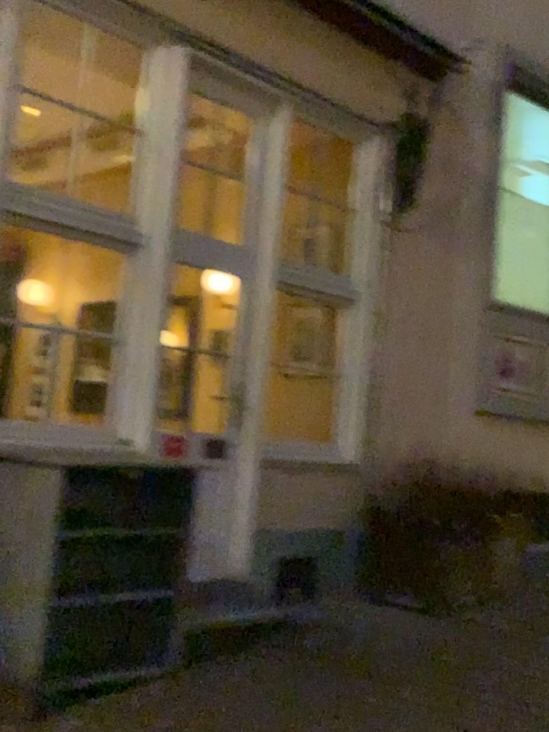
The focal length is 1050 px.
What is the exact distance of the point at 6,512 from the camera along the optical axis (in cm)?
417

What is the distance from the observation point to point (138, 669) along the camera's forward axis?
449 cm

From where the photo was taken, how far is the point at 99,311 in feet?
15.8

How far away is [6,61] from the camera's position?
4.41m

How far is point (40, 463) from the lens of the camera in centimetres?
421

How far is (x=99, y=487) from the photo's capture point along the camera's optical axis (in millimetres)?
4599

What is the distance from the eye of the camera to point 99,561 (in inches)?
183

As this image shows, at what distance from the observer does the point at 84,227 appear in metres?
4.67

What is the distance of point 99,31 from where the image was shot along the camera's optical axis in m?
4.80

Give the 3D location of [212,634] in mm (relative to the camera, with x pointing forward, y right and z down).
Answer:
(4867, -278, 1216)
